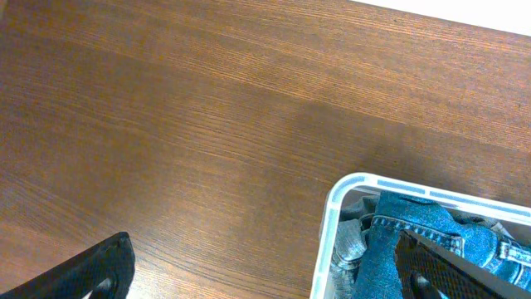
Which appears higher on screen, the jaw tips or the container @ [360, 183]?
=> The container @ [360, 183] is higher in the 2D image.
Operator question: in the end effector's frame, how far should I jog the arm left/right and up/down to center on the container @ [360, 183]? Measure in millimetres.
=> To line the gripper up with the container @ [360, 183] in its own frame, it should move 78mm right and 49mm down.
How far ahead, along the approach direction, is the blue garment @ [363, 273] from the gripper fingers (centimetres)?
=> The approach depth from the fingertips to the blue garment @ [363, 273] is about 9.0cm.
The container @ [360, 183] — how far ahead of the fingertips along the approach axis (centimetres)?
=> The axial distance from the jaws to the container @ [360, 183] is 11.6cm.
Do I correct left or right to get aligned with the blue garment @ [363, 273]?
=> To bring the tool in line with the blue garment @ [363, 273], nudge it right.
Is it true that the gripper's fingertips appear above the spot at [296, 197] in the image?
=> No.
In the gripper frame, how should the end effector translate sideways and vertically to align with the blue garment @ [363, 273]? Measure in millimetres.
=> Aligning the claw with the blue garment @ [363, 273] in the gripper frame takes 85mm right and 125mm down.
